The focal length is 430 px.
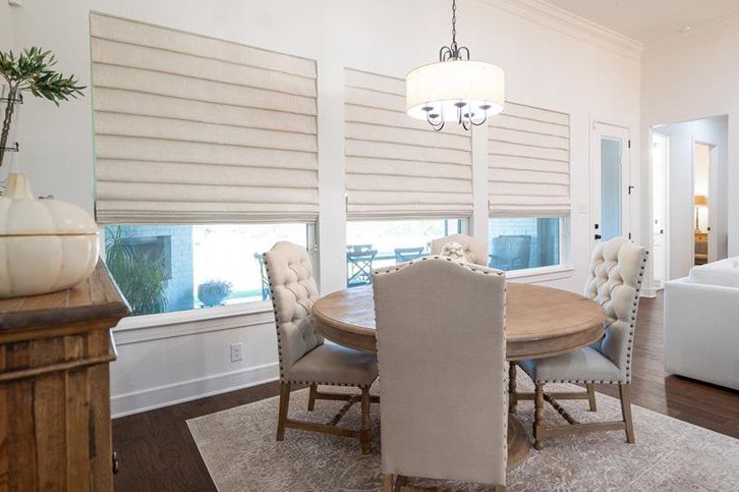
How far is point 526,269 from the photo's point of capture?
4.56m

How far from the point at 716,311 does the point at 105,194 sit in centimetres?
383

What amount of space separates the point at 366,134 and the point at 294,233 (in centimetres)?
97

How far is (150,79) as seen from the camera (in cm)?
264

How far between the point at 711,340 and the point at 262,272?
10.2ft

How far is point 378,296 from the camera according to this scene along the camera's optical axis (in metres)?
1.43

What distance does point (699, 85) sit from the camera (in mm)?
4800

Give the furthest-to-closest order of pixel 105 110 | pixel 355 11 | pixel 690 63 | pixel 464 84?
1. pixel 690 63
2. pixel 355 11
3. pixel 105 110
4. pixel 464 84

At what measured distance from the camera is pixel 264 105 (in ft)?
9.82

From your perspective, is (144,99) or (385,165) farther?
(385,165)

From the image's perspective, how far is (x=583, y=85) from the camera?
4.81 meters

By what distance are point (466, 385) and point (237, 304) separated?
6.94 feet

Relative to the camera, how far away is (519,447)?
2000 millimetres

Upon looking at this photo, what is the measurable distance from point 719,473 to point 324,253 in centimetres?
255

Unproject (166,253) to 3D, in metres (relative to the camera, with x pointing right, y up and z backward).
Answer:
(-1.31, -0.04, -2.89)

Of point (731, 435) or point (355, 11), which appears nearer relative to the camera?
point (731, 435)

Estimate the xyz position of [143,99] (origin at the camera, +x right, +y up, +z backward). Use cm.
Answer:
(-135, 88, -262)

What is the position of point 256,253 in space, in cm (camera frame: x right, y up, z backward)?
(-82, -4, -321)

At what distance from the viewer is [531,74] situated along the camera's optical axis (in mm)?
4358

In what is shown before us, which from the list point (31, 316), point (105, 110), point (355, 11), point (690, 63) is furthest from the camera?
point (690, 63)

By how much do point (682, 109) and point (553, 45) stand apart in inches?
77.9

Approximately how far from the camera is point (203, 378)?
2934mm

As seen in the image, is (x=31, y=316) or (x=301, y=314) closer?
(x=31, y=316)
